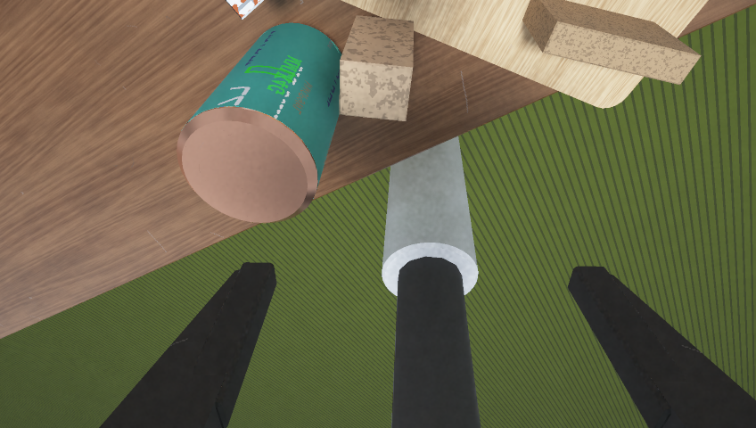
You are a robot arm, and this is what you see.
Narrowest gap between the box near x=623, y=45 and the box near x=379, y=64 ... 6.5 cm
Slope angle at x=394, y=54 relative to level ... 90 degrees
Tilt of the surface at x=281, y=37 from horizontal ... 90 degrees
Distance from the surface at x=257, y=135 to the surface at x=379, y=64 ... 6.9 cm
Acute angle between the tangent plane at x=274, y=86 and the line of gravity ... 0 degrees
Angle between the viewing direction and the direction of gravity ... 42 degrees
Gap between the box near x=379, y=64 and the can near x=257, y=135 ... 0.6 cm
